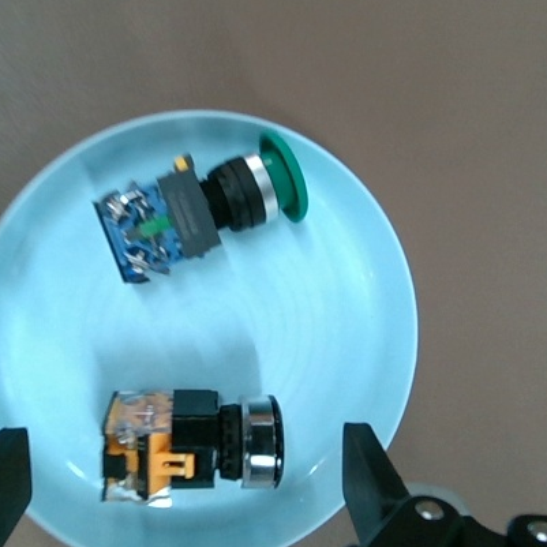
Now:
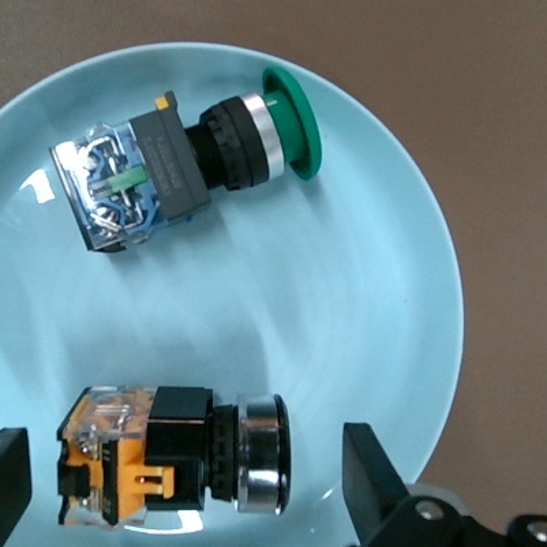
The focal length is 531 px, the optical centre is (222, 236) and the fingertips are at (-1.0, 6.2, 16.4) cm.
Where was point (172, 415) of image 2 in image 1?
[190, 413]
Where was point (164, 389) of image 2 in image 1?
[179, 392]
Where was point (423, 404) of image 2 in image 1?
[385, 400]
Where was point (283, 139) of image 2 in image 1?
[277, 191]
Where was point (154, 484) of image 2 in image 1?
[178, 468]
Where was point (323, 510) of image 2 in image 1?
[309, 485]
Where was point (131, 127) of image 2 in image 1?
[158, 184]
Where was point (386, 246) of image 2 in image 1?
[357, 273]
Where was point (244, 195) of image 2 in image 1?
[245, 234]
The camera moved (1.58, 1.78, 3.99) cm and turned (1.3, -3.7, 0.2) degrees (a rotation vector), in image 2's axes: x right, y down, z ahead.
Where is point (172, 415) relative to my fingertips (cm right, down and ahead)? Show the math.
In image 1: (190, 413)
Lens distortion: small
Without the rotation = (190, 413) rotated by (-1.3, 3.7, -0.2) degrees = (225, 426)
Parallax in x = 225 - 172 = 53 px
Pixels from centre = 225 - 222 = 3 px
Depth = (focal length · move right - pixels from centre · move ahead) / parallax = (531 · 1.58 - 3 · 3.99) / 53 = (838.98 - 11.97) / 53 = 827.01 / 53 = 15.6 cm
Right of the camera = (x - centre x) · depth / focal length = (172 - 222) · 15.6 / 531 = -1.5 cm
Down from the camera = (y - centre y) · depth / focal length = (415 - 236) · 15.6 / 531 = 5.3 cm
From the fingertips = (right, down, depth) - fingertips = (-1.5, 5.3, 15.6) - (-1.0, 6.2, 16.4) = (-0.5, -0.9, -0.8) cm
Would the fingertips close on that exact spot? maybe
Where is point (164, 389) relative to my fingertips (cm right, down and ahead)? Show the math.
In image 1: (179, 392)
Lens distortion: small
Without the rotation = (179, 392) rotated by (-1.3, 3.7, -0.2) degrees = (214, 405)
Parallax in x = 214 - 164 = 50 px
Pixels from centre = 214 - 222 = -8 px
Depth = (focal length · move right - pixels from centre · move ahead) / parallax = (531 · 1.58 - (-8) · 3.99) / 50 = (838.98 - (-31.92)) / 50 = 870.9 / 50 = 17.4 cm
Right of the camera = (x - centre x) · depth / focal length = (164 - 222) · 17.4 / 531 = -1.9 cm
Down from the camera = (y - centre y) · depth / focal length = (389 - 236) · 17.4 / 531 = 5.0 cm
From the fingertips = (right, down, depth) - fingertips = (-1.9, 5.0, 17.4) - (-1.0, 6.2, 16.4) = (-0.9, -1.2, 1.0) cm
Would the fingertips close on that exact spot? maybe
